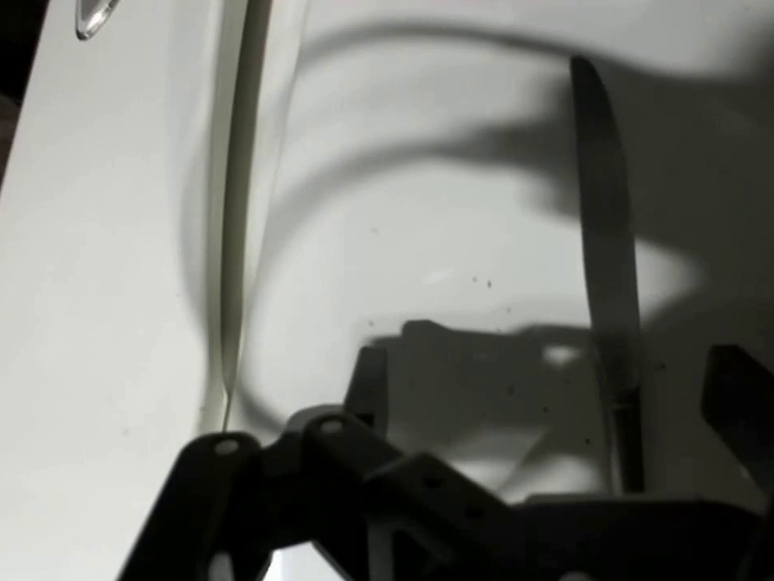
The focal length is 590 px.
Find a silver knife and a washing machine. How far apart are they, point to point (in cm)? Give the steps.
Silver knife: at (607, 225), depth ≈ 19.3 cm
Washing machine: at (119, 241), depth ≈ 20.8 cm
Difference across the image ≈ 16.7 cm
Depth difference = 20.8 - 19.3 = 1.5 cm
Total distance = √(difference across the image² + depth difference²) = √(16.7² + 1.5²) = 16.8 cm
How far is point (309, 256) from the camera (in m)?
0.185
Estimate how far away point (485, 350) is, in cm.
18.4
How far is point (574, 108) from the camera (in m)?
0.197
